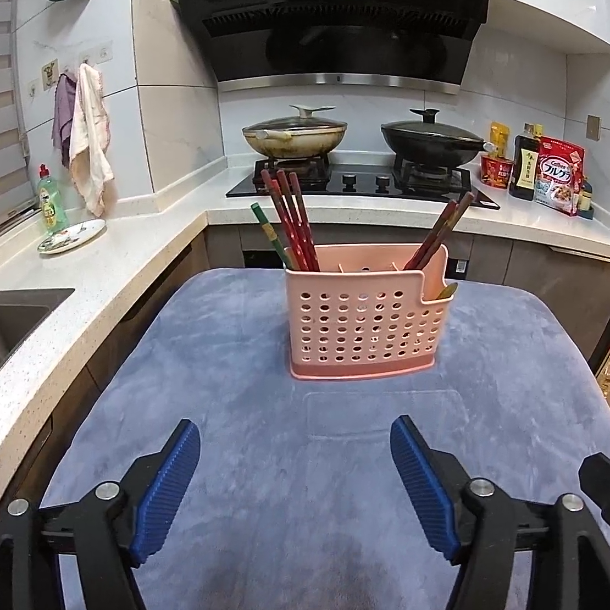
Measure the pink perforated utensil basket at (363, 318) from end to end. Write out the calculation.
Real size ≈ 15.8 cm
Edges: (367, 244), (374, 377)
Size in pixels = sqrt((374 - 367)^2 + (377 - 244)^2) = 133 px
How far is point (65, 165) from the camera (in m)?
0.680
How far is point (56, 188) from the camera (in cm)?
75.4
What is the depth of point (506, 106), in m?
0.903
